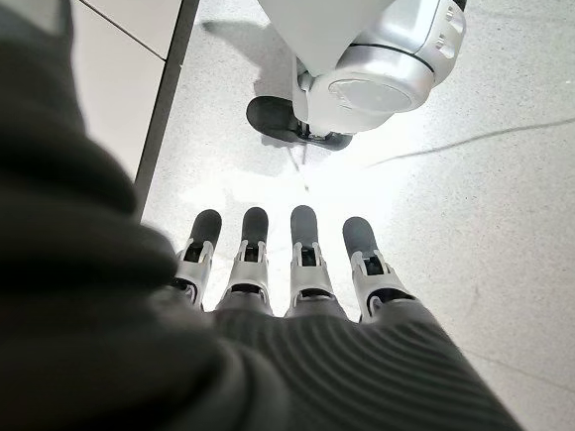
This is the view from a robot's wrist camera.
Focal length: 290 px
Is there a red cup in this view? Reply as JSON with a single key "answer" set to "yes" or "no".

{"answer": "no"}

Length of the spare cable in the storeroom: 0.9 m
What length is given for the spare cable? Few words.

0.9 m

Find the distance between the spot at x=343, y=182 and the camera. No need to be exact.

21 in.

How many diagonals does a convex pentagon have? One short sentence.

A convex pentagon has five diagonals.

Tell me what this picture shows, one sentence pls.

A robot hand with dark-tipped fingers and a ribbed dark covering is held over a pale speckled surface, with white robot parts near the top of the view.

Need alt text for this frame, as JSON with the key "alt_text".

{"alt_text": "Wrist camera view of robotic fingers with dark tips above a pale speckled surface, with white robot parts at the top"}

